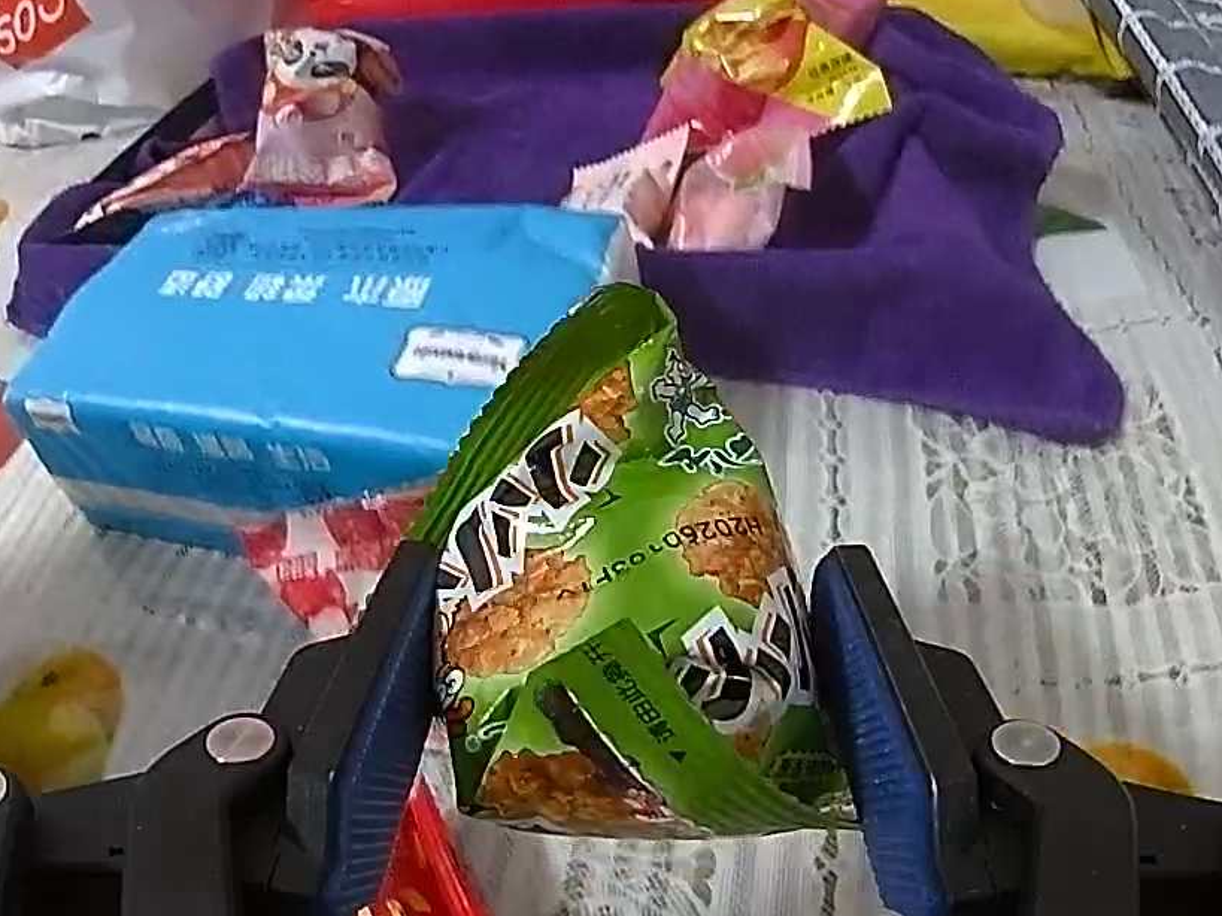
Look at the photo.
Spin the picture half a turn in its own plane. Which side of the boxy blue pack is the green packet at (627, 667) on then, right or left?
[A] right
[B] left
[B] left
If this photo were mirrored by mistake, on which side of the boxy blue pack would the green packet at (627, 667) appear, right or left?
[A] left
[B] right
[A] left
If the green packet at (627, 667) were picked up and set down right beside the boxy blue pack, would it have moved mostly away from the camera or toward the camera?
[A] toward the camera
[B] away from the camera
[B] away from the camera
